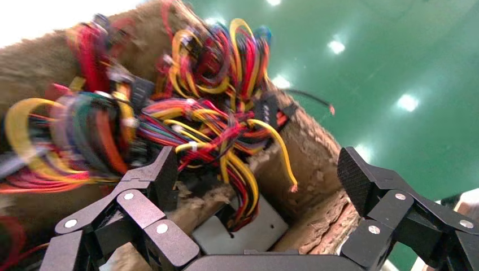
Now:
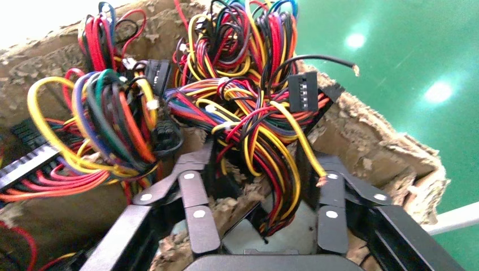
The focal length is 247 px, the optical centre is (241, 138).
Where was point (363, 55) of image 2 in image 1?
[341, 63]
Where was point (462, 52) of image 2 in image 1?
[428, 69]
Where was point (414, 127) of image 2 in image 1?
[380, 135]
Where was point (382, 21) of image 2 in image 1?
[361, 31]
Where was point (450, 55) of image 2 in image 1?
[417, 70]
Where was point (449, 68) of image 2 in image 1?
[415, 83]
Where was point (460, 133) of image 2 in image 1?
[419, 143]
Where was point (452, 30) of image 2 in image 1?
[421, 47]
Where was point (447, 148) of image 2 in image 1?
[406, 156]
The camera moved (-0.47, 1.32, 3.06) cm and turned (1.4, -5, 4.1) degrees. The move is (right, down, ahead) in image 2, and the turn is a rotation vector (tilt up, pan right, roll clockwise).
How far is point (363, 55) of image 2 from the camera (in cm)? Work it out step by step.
In image 1: (341, 63)
Lens distortion: small
Without the rotation = (341, 63) rotated by (-1.4, 5, -4.1) degrees = (360, 59)
Shift in y = 59 - 55 = 4 px, too small to triangulate
Depth by eye: about 153.3 cm
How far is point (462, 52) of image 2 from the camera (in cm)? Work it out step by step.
In image 1: (428, 69)
Lens distortion: small
Without the rotation = (428, 69) rotated by (-1.4, 5, -4.1) degrees = (457, 56)
Shift in x = 457 - 462 = -5 px, too small to triangulate
Depth by eye: about 152.5 cm
